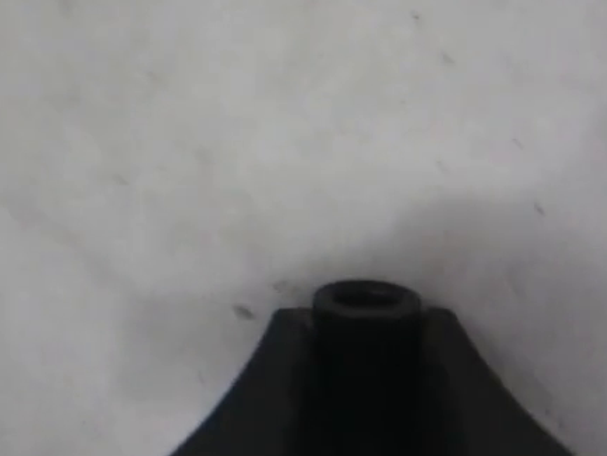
In this picture, how far from the camera is pixel (597, 77)?
approximately 108 mm
need distance pixel (69, 9) to pixel (390, 170)
approximately 59 mm
What is the distance between the camera and pixel (390, 170)?
approximately 114 mm
Looking at this photo, what's the depth of pixel (353, 3)?
approximately 109 mm
How far away from the viewer does pixel (296, 148) sit?
approximately 115 mm
How far is pixel (69, 9) from where the picture was taken?
approximately 114 mm
distance from camera to pixel (147, 257)?
approximately 121 mm
